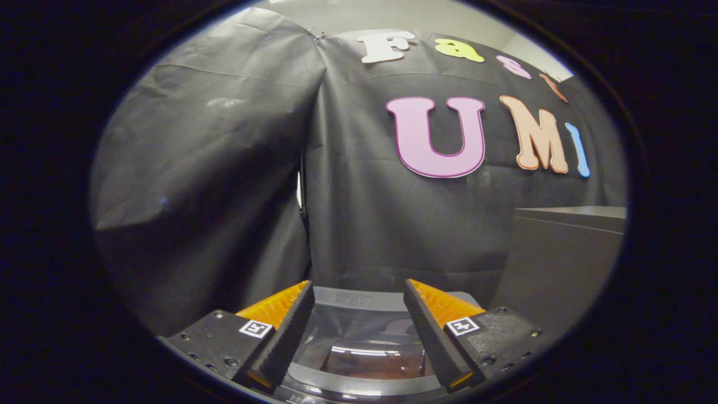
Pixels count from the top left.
Operator: Tell me the distance between the camera and the spot at x=414, y=152. Answer in mm. Number only.
Robot: 374
Operator: Which of these two is further from the camera: the spot at x=274, y=120, the spot at x=353, y=95?
Robot: spot at x=353, y=95
Operator: What is the distance between the camera and the spot at x=406, y=79, in mm? Number only.
Robot: 367
Operator: Can you tell how far the spot at x=368, y=114 is from the camera, in mm? Number only.
Robot: 399
